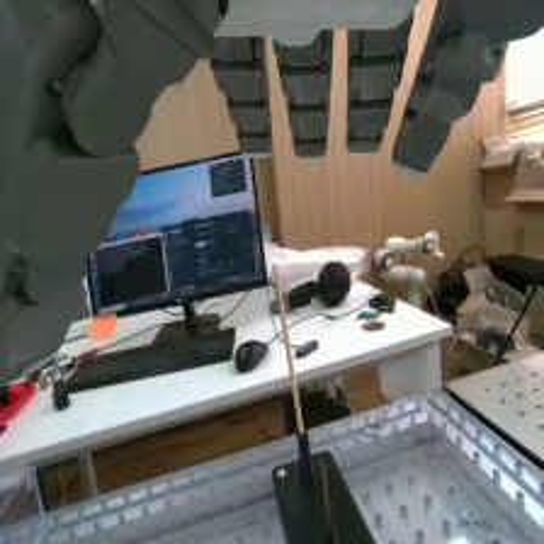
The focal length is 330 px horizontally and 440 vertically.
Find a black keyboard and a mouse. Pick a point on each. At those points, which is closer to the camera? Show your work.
Black keyboard: at (120, 367), depth ≈ 85.7 cm
Mouse: at (248, 355), depth ≈ 76.4 cm
Depths: 76.4 < 85.7
Closer: mouse
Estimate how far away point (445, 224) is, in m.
3.067
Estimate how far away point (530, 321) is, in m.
2.397
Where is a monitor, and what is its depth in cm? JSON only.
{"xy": [188, 234], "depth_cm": 102.3}
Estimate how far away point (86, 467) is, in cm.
134.5
